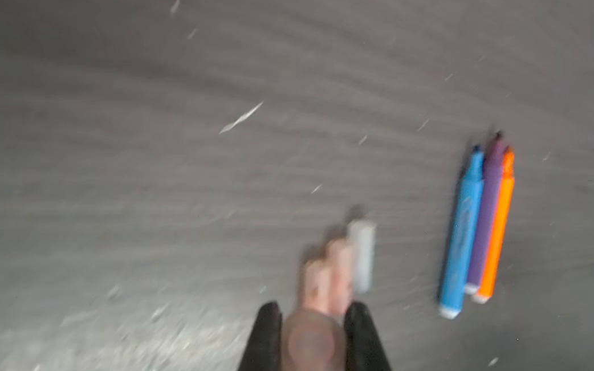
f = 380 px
(1) Which of the spot at pixel (558, 352) and the spot at pixel (296, 84) is at the front, depth-wise?
Solution: The spot at pixel (296, 84).
(2) Tell me the depth offset from the spot at pixel (263, 218) to the spot at pixel (551, 172). A rough figure will do.
Solution: Approximately 19cm.
(3) Figure out whether the spot at pixel (203, 322) or the spot at pixel (466, 217) is nearer the camera.
Solution: The spot at pixel (203, 322).
